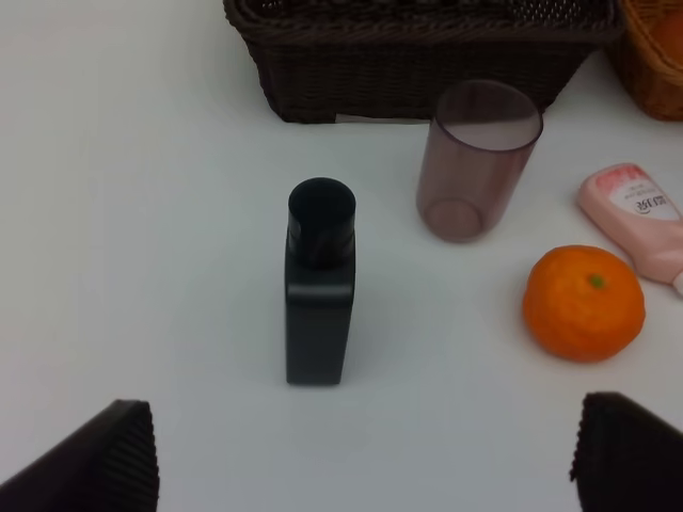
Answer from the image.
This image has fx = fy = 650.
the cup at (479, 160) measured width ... 63mm
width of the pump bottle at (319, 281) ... 32mm
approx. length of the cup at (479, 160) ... 114mm
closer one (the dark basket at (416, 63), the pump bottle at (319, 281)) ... the pump bottle
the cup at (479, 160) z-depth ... 387mm
